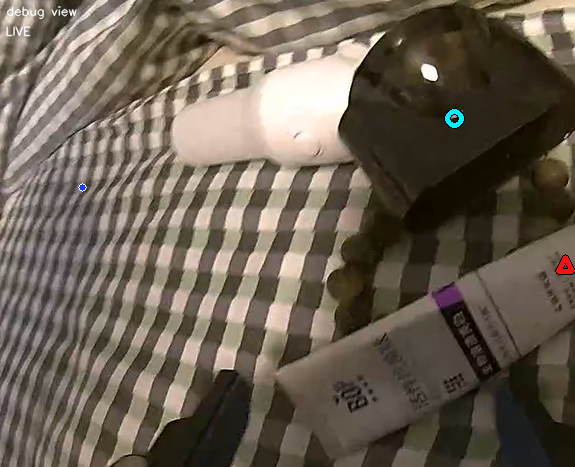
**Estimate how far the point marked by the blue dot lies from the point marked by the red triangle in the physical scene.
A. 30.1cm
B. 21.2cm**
A.

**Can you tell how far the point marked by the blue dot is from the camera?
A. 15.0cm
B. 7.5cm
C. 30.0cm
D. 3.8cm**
C.

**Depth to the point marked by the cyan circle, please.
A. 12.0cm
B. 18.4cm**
A.

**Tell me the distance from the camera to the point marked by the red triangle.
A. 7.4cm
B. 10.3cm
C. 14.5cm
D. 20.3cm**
B.

